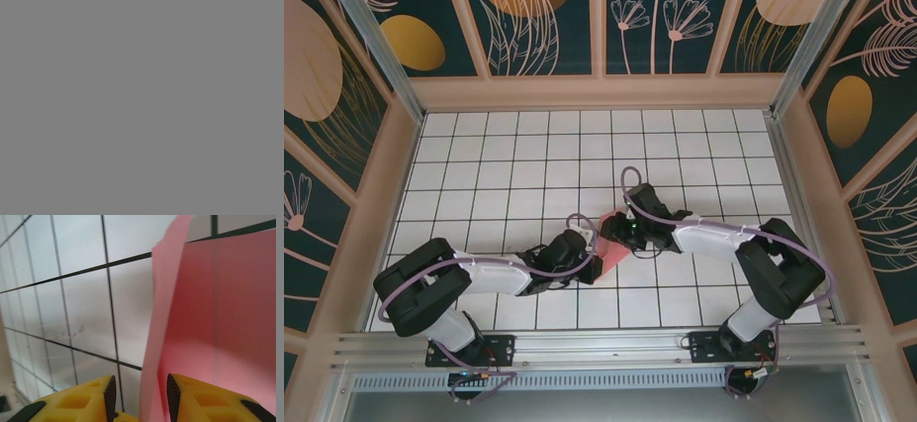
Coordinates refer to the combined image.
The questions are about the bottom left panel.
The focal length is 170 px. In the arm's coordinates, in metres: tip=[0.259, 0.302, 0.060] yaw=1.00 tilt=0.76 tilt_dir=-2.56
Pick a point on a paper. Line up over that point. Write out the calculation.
Paper: pixel (164, 301)
Going straight down, the gripper lands at: (183, 355)
Gap right in the picture ≈ -0.016 m
Gap up in the picture ≈ 0.041 m
Picture right, in the arm's axes = (cos(yaw), sin(yaw)) = (cos(1.00), sin(1.00)) = (0.540, 0.841)
Picture up, in the arm's axes = (-sin(yaw), cos(yaw)) = (-0.841, 0.540)
Move = gap right × picture right + gap up × picture up = -0.016 × (0.540, 0.841) + 0.041 × (-0.841, 0.540) = (-0.043, 0.009) m
New position = tip + move = (0.259, 0.302) + (-0.043, 0.009) = (0.216, 0.311) m
Length of the move = √((-0.043)² + 0.009²) = 0.044 m
Lined up before moving (within 0.02 m)? 0.044 ≥ 0.02, so no
